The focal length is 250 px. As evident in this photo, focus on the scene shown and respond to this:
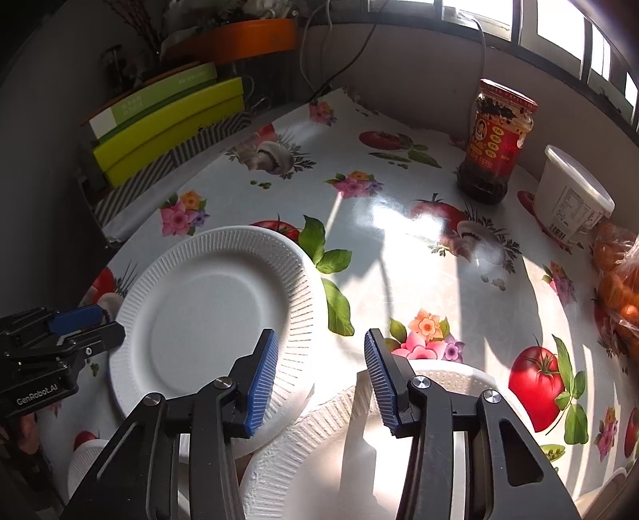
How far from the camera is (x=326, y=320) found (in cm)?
14.1

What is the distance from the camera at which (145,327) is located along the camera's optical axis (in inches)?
6.19

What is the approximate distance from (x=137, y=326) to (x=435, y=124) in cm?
51.1

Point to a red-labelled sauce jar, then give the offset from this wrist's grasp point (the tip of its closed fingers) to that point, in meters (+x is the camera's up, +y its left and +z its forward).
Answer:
[495,144], offset (0.161, -0.173, 0.041)

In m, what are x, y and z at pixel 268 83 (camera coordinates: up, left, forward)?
(0.393, 0.105, 0.396)

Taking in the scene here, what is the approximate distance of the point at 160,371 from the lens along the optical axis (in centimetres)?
13.8

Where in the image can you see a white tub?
[571,200]

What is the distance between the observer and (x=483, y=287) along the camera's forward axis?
0.163m

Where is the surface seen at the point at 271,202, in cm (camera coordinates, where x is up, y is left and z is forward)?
(6.9, 4.7, 23.3)

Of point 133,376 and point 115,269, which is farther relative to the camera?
point 115,269

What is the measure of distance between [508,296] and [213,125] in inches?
18.29

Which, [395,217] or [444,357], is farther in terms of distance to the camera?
[395,217]

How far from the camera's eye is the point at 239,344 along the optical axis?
150mm

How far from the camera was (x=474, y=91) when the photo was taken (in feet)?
0.868

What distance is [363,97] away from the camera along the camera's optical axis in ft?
1.250

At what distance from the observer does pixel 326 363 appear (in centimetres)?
14.0

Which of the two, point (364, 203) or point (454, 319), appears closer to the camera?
point (454, 319)

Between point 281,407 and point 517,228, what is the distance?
280mm

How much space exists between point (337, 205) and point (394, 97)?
317mm

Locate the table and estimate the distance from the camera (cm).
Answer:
(399, 224), 20.6 cm
